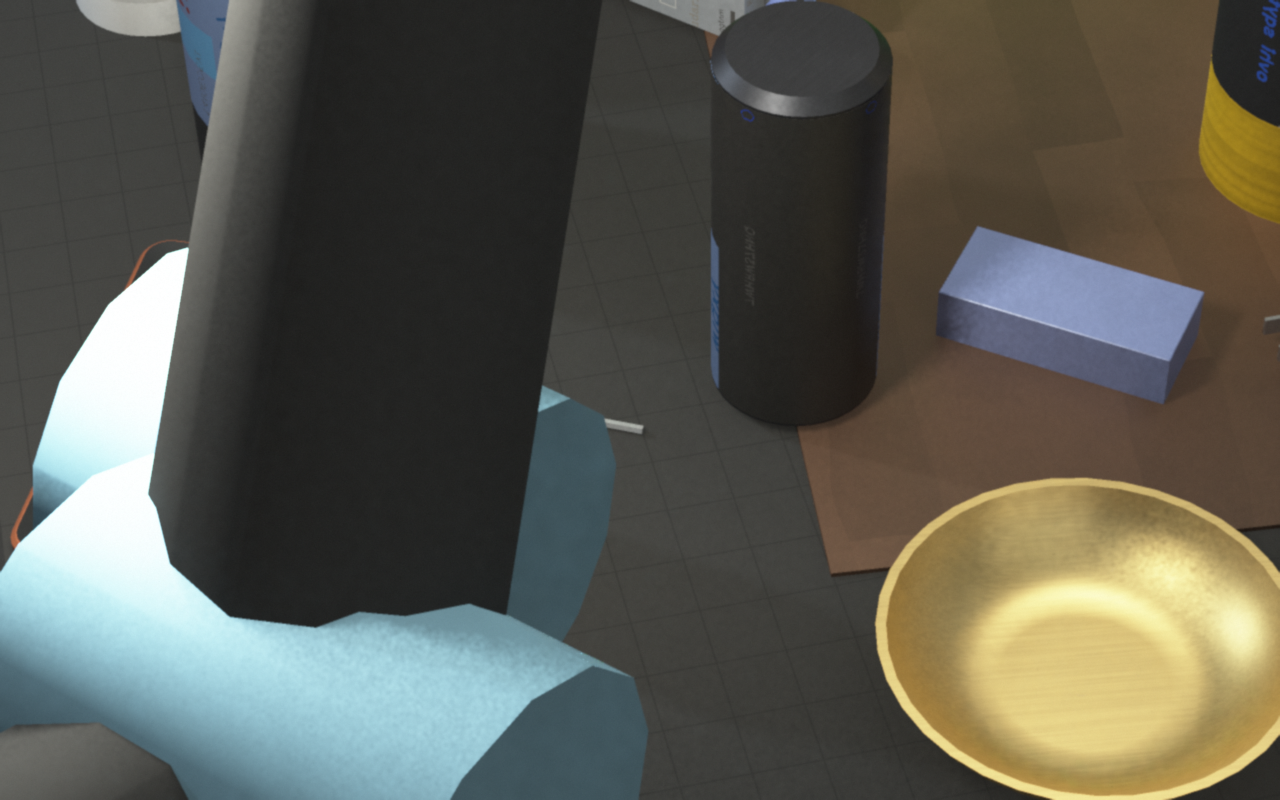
Question: Determine whether the bowl at (1086, 640) is located at a distance greater than 60 inches from the camera.
Answer: nope

Question: Can you tell if the surface at (331, 190) is closer to the camera than the can at (798, 210)?
Answer: yep

Question: At what distance from the camera does the block at (1069, 314) appear, in inches? Use a full sentence.
Answer: Along the camera's viewing axis, the block at (1069, 314) is 38.9 inches out.

Question: Tell me how far into the scene the surface at (217, 731) sits, measured from the camera. Answer in inches. Use a full sentence.
Answer: The camera sees the surface at (217, 731) at a depth of 20.4 inches.

Question: Estimate the camera's range to the surface at (8, 111). Answer in inches. Use a full sentence.
Answer: The estimated depth of the surface at (8, 111) from the camera is 43.4 inches.

Question: How much distance separates the camera from the surface at (1259, 786), in inches? Use a full sentence.
Answer: The surface at (1259, 786) appears at a camera distance of 34.7 inches.

Question: For the surface at (1202, 23) and the surface at (226, 526), which is farther from the camera? Use a full sentence.
Answer: Between the surface at (226, 526) and the surface at (1202, 23), the one that lies farther from the camera is the surface at (1202, 23).

Question: What's the length of the vector from the block at (1069, 314) to the bowl at (1086, 640), in inches? Use a full sentence.
Answer: The segment joining the block at (1069, 314) and the bowl at (1086, 640) has a length of 4.8 inches.

